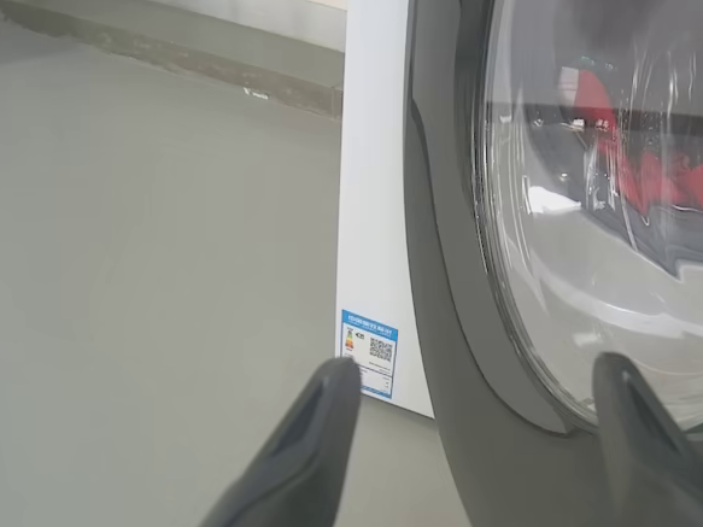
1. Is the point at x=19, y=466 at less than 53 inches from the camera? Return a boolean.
true
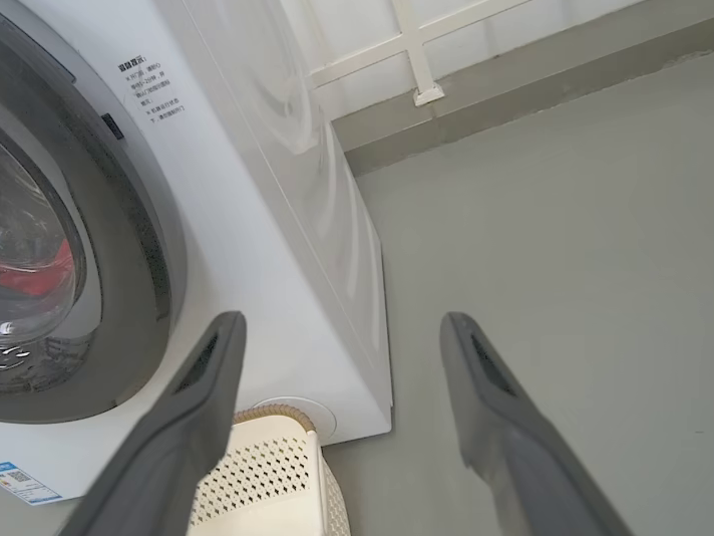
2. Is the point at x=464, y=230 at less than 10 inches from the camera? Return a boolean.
false
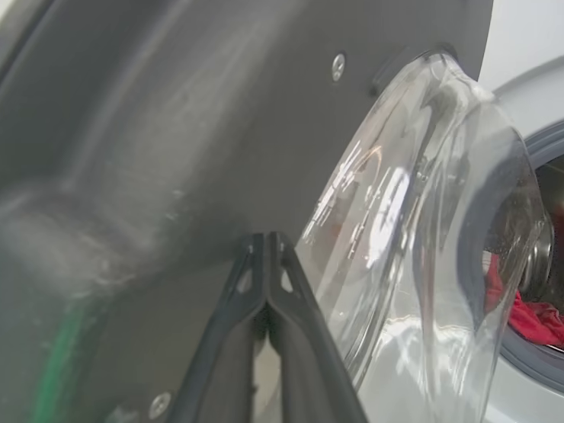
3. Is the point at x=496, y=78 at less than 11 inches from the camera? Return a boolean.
false
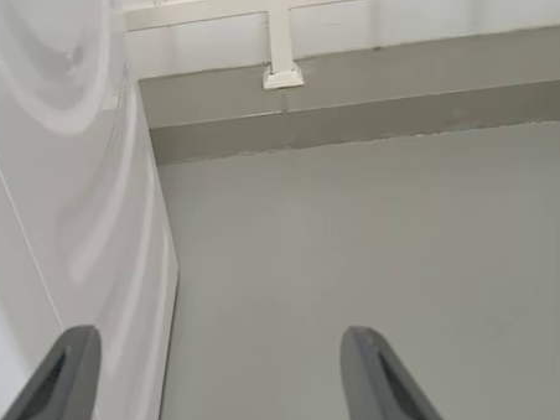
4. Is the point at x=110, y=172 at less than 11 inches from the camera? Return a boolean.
false
